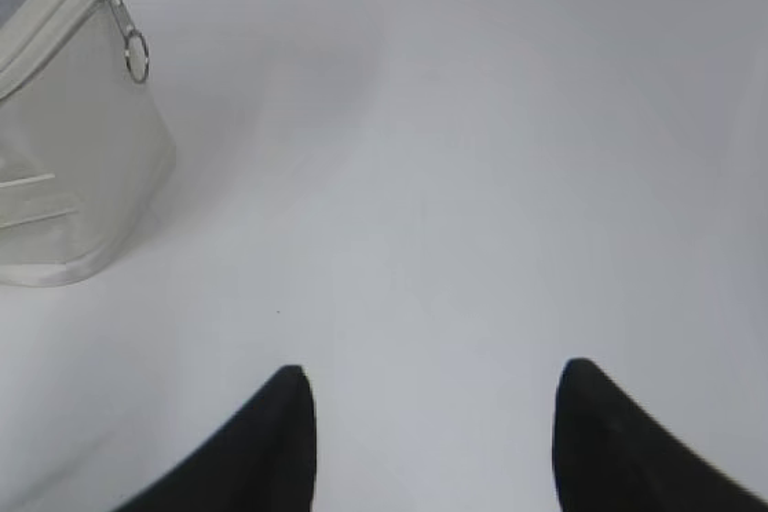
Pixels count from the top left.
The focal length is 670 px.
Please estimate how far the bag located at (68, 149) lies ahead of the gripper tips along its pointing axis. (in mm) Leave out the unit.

259

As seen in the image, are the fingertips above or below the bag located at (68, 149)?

below

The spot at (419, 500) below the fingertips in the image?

yes

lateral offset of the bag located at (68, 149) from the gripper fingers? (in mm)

left by 189

